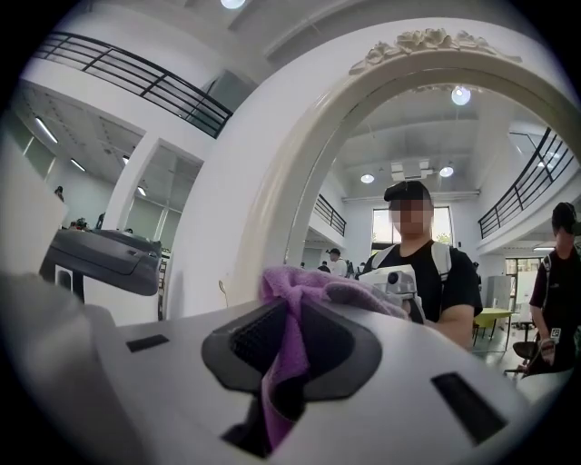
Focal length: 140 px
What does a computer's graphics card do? It processes and renders images for display on a screen.
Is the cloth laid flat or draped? The cloth is draped and hanging down.
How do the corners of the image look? Dark and rounded off
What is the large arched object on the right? It is a mirror with an ornate pale frame.
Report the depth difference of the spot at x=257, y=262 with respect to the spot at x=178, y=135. About -127.1 cm.
